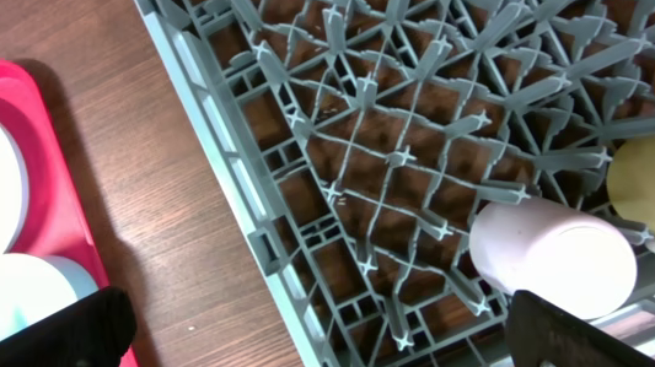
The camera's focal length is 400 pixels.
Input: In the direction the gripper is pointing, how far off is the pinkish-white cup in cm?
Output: 10.4 cm along the approach axis.
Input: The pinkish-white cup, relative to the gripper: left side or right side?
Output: Right, that's it.
